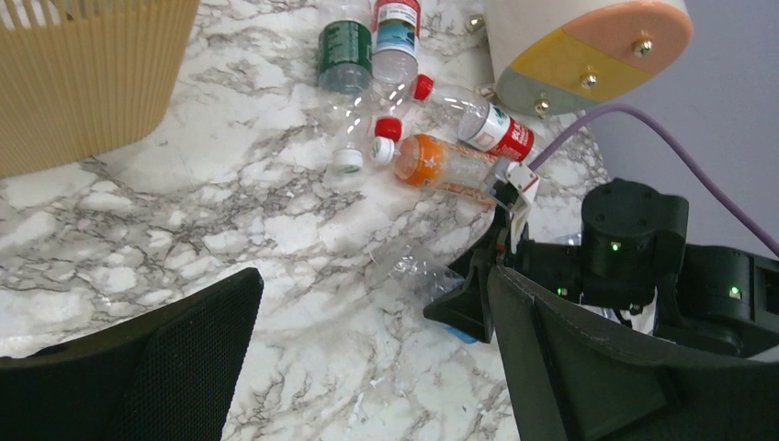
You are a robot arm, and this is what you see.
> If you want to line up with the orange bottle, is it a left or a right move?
Right
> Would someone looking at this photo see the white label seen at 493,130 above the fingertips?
Yes
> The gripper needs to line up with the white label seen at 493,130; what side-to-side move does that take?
5.8 inches to the right
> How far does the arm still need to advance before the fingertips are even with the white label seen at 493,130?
14.4 inches
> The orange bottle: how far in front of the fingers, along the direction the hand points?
10.6 inches
